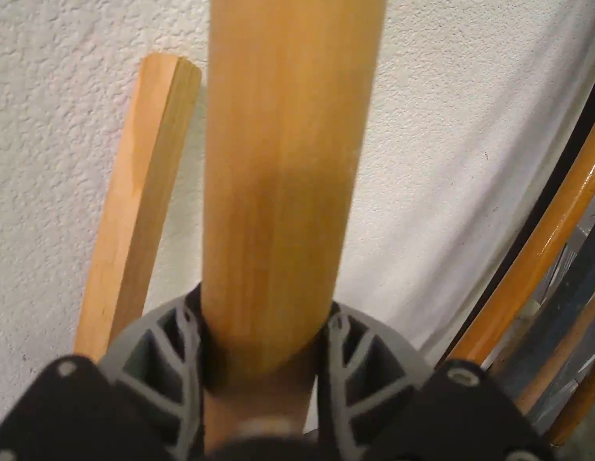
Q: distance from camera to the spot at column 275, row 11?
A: 5.7 cm.
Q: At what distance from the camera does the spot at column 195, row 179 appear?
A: 20.8 cm.
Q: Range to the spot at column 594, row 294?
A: 34.2 cm.
